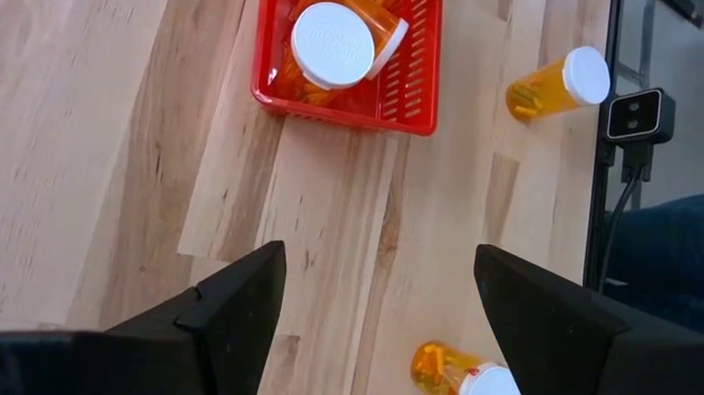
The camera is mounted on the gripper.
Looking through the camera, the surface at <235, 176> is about 23.3 centimetres away.
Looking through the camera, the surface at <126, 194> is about 20.9 centimetres away.
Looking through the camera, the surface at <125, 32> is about 21.4 centimetres away.
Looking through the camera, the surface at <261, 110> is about 24.2 centimetres away.
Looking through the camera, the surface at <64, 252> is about 19.6 centimetres away.
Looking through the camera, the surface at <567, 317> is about 7.1 centimetres away.
